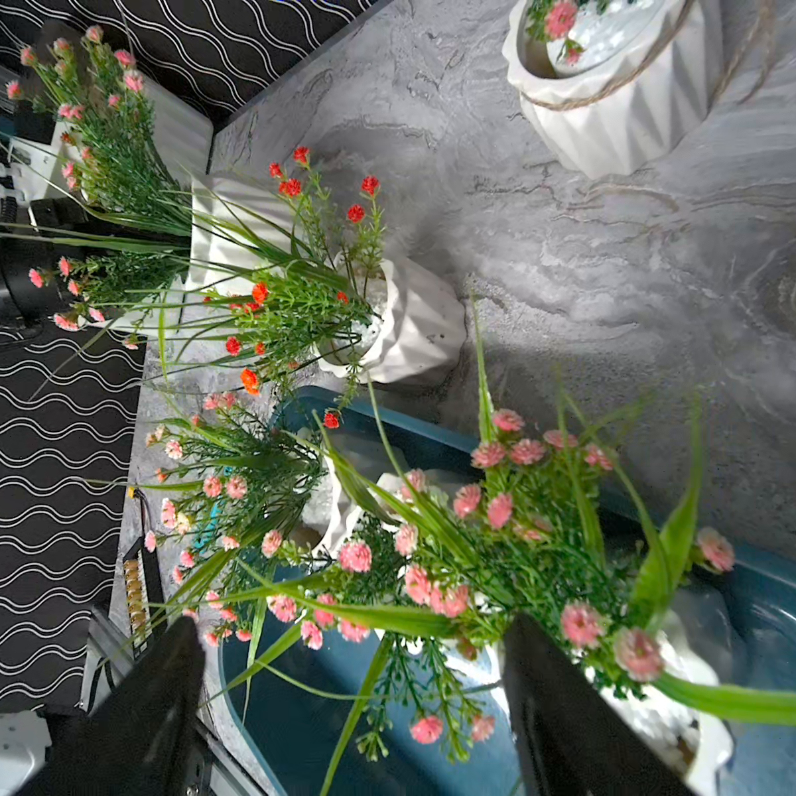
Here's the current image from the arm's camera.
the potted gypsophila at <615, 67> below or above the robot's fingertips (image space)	above
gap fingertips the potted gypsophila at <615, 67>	24.5 cm
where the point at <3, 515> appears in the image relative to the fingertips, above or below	above
